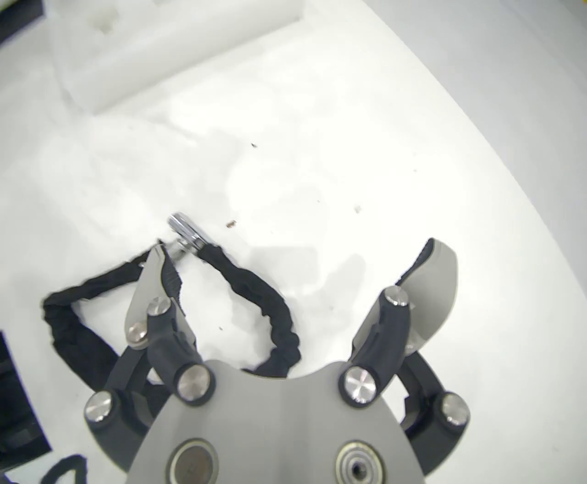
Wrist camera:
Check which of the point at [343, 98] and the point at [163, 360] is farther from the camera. point at [343, 98]
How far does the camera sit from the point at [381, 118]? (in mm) 253
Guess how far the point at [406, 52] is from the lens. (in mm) 266
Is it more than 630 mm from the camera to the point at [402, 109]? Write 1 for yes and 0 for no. 0
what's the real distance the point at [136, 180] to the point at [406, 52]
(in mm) 369
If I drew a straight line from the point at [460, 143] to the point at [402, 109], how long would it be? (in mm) 79
